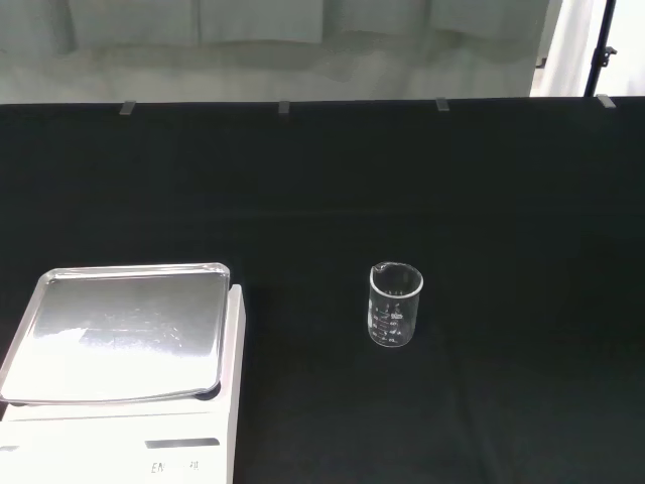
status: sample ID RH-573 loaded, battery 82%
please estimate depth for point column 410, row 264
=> 737 millimeters.
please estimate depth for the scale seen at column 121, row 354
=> 540 millimeters.
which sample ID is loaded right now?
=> The loaded sample ID is RH-573.
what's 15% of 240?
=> 36
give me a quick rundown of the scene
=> A clear glass beaker with white markings stands on a black-covered table. To its left is a white device with a shiny metal tray on top, which looks like a scale. Pale grey-green curtains hang behind the table.
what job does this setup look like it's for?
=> Probably weighing something in a lab
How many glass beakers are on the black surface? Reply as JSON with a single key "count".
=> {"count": 1}
